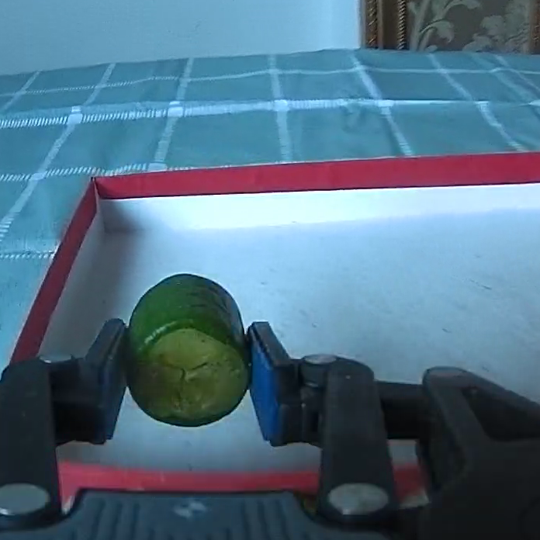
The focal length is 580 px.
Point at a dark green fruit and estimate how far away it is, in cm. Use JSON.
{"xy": [187, 333], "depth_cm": 12.3}
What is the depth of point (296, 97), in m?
0.509
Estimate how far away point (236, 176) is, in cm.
31.8
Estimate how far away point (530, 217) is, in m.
0.296
